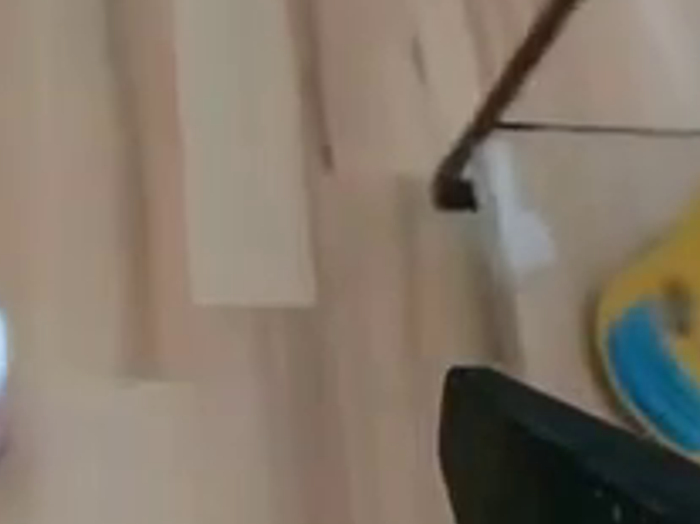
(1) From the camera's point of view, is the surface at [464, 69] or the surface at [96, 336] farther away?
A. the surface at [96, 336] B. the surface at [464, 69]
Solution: B.
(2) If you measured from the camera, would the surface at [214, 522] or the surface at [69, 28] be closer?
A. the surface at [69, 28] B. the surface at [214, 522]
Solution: B.
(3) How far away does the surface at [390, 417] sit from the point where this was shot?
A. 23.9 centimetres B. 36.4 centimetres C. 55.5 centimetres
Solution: B.
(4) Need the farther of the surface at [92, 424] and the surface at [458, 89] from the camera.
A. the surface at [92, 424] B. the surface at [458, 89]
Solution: B.
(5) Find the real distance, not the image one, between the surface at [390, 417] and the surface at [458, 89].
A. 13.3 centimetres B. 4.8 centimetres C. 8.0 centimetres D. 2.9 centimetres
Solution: A.
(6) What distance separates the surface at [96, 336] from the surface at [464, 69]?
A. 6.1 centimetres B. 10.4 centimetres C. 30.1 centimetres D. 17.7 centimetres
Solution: D.
